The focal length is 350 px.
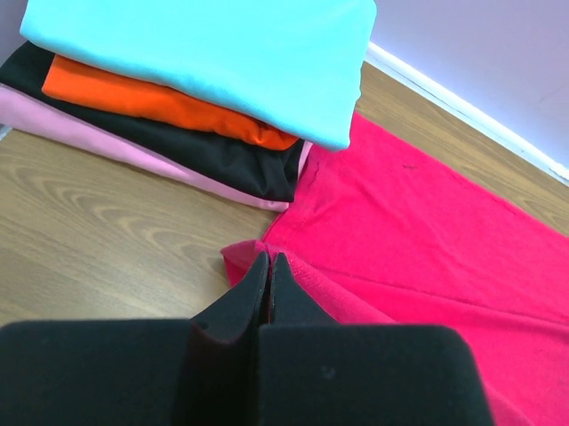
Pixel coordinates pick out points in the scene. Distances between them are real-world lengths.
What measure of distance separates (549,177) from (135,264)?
1.727ft

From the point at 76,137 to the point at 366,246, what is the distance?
275mm

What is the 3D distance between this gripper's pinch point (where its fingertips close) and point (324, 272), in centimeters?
18.0

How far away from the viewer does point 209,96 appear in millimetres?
240

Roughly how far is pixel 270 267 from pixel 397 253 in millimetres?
258

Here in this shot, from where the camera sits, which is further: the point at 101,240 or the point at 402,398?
the point at 101,240

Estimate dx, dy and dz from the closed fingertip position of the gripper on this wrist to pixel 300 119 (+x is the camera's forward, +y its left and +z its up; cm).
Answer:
(9.9, -1.6, 8.9)

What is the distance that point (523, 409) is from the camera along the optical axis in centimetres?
33.7

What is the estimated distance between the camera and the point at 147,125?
26.9cm

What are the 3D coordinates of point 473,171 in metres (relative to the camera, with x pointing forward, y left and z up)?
(0.429, -0.232, 0.057)

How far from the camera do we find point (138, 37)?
0.783ft

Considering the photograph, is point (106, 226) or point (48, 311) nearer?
point (48, 311)

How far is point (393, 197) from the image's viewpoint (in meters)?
0.38

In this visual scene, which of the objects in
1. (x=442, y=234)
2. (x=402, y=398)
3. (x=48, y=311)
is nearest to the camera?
(x=402, y=398)

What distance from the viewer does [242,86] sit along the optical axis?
239 mm

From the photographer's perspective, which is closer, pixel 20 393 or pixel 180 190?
pixel 20 393

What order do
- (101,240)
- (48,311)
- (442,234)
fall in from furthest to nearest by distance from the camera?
1. (442,234)
2. (101,240)
3. (48,311)

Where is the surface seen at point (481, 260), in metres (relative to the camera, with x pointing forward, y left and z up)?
(0.384, -0.216, -0.048)

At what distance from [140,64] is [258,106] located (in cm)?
8.4

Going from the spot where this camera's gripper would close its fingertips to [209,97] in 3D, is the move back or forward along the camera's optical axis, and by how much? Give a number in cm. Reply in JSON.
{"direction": "forward", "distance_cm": 9.2}

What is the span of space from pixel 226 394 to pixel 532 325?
0.43 metres

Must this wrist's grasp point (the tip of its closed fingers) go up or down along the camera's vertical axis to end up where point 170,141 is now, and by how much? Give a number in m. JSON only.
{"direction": "up", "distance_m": 0.078}

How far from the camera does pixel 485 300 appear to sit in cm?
36.8

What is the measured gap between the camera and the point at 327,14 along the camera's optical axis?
28.8 centimetres

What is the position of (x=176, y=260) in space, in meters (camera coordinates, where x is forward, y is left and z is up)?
(0.290, 0.092, -0.036)

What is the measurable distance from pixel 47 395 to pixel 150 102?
0.847 feet

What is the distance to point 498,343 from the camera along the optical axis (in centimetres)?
35.4
